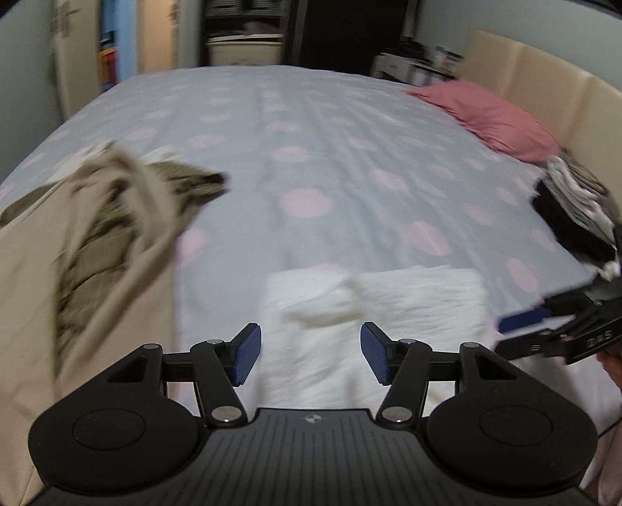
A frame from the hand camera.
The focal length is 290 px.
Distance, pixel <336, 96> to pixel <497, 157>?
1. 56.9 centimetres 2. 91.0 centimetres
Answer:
1. 56.9 centimetres
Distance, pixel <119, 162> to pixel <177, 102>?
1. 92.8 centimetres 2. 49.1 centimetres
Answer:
2. 49.1 centimetres
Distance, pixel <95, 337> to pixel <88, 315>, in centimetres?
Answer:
2.2 centimetres
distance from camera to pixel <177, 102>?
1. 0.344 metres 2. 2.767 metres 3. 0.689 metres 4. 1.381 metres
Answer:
3. 0.689 metres
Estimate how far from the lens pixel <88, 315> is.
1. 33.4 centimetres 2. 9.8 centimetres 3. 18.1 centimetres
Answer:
3. 18.1 centimetres
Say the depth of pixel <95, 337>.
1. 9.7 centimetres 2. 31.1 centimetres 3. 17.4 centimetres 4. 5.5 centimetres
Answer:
3. 17.4 centimetres
